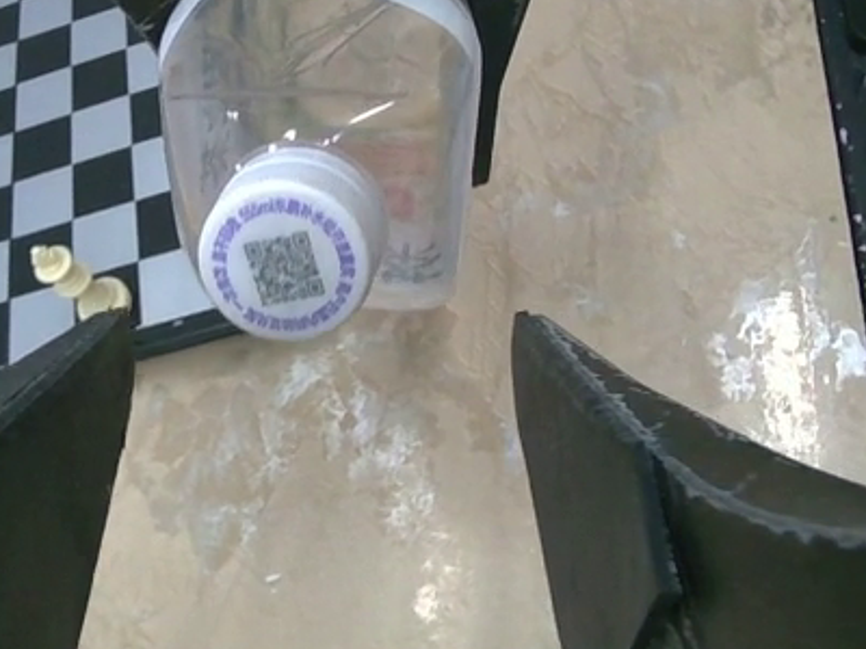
With x growing to the right, is centre_x minus the white cap near (293, 236)'s x greater than zero?

yes

From the middle of the image, which direction, right or left, should a sideways sweep go so that it meets the white cap near (293, 236) on its way to the border?

left

